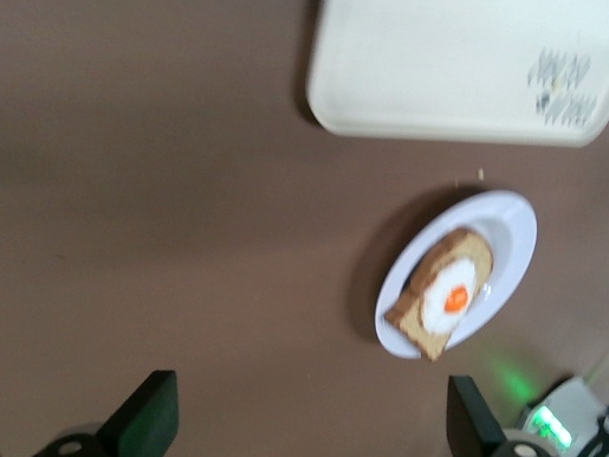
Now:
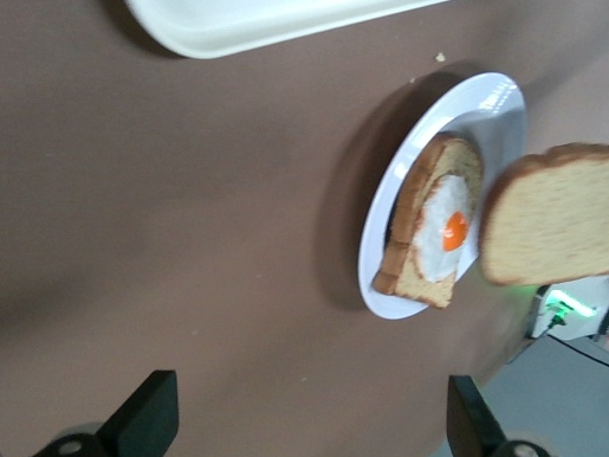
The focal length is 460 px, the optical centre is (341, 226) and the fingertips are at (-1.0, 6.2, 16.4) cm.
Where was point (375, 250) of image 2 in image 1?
[393, 291]
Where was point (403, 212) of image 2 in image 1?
[422, 271]
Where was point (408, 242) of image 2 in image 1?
[419, 292]
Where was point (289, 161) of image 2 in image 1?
[353, 207]
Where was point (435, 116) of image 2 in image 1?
[467, 211]
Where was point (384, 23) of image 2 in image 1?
[450, 144]
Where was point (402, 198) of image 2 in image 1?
[425, 260]
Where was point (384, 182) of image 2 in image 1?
[414, 243]
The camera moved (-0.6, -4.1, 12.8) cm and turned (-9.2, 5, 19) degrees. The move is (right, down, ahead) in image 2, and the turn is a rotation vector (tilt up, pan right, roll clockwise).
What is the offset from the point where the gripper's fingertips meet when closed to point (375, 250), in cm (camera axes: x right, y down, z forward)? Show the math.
Same point in image 1: (393, 291)
Lens distortion: small
With the camera's turn undone = (393, 291) rotated by (9.2, -5, -19) degrees = (359, 204)
Disparity in y = 204 - 250 = -46 px
Pixels from centre = 204 - 226 = -22 px
Depth = (focal length * move down - pixels from centre * move ahead) / disparity = (460 * (-4.1) - (-22) * 12.8) / (-46) = (-1886 - (-281.6)) / (-46) = -1604.4 / (-46) = 34.9 cm
Right of the camera = (x - centre x) * depth / focal length = (375 - 341) * 34.9 / 460 = 2.6 cm
Down from the camera = (y - centre y) * depth / focal length = (250 - 226) * 34.9 / 460 = 1.8 cm
From the fingertips = (right, down, depth) - fingertips = (2.6, 1.8, 34.9) - (-1.0, 6.2, 16.4) = (3.6, -4.4, 18.5) cm
Between the fingers? no
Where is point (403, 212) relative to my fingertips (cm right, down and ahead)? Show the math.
Same point in image 1: (422, 271)
Lens distortion: small
With the camera's turn undone = (422, 271) rotated by (9.2, -5, -19) degrees = (380, 176)
Disparity in y = 176 - 212 = -36 px
Pixels from centre = 176 - 226 = -50 px
Depth = (focal length * move down - pixels from centre * move ahead) / disparity = (460 * (-4.1) - (-50) * 12.8) / (-36) = (-1886 - (-640)) / (-36) = -1246 / (-36) = 34.6 cm
Right of the camera = (x - centre x) * depth / focal length = (403 - 341) * 34.6 / 460 = 4.7 cm
Down from the camera = (y - centre y) * depth / focal length = (212 - 226) * 34.6 / 460 = -1.1 cm
From the fingertips = (right, down, depth) - fingertips = (4.7, -1.1, 34.6) - (-1.0, 6.2, 16.4) = (5.7, -7.3, 18.2) cm
Between the fingers? no
